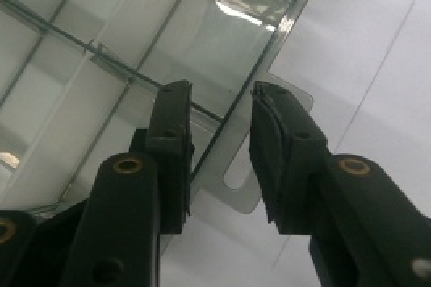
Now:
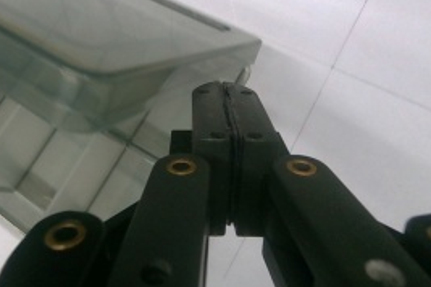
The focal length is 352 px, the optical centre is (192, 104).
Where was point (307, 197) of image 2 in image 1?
on the gripper
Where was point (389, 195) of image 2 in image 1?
out of view
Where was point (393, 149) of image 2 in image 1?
out of view
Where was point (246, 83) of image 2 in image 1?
out of view
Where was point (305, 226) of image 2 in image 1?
on the gripper
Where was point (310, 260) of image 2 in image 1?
on the gripper
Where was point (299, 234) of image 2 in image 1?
on the gripper
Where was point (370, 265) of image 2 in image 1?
on the gripper
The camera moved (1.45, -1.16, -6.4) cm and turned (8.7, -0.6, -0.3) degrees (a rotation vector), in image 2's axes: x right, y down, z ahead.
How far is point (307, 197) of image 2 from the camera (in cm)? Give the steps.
Match in image 1: it moves with the camera, so can't triangulate
Depth ~ 6.5 cm
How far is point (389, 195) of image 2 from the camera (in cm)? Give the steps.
Match in image 1: out of view, so can't triangulate
Depth ~ 18.8 cm
